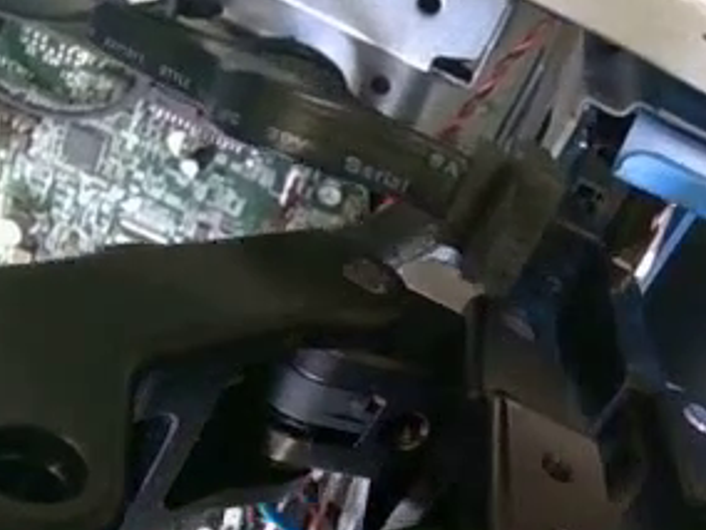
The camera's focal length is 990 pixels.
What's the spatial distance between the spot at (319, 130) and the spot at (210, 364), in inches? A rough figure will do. 1 inch.
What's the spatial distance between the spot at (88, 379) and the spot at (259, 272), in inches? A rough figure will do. 1 inch.
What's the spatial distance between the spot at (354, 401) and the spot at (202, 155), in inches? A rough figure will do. 8 inches.
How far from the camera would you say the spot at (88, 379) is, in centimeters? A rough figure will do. 8 centimeters.
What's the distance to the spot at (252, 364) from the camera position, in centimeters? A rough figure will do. 10 centimeters.
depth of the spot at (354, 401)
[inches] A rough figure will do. 4 inches.
